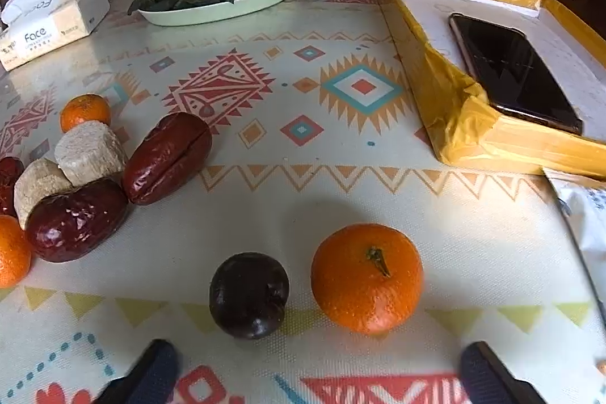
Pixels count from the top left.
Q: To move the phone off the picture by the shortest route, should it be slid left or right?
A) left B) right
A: B) right
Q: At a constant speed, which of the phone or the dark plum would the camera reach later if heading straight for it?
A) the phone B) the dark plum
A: A) the phone
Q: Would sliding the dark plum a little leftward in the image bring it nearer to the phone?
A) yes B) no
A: B) no
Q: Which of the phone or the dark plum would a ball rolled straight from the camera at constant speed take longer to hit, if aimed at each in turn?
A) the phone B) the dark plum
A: A) the phone
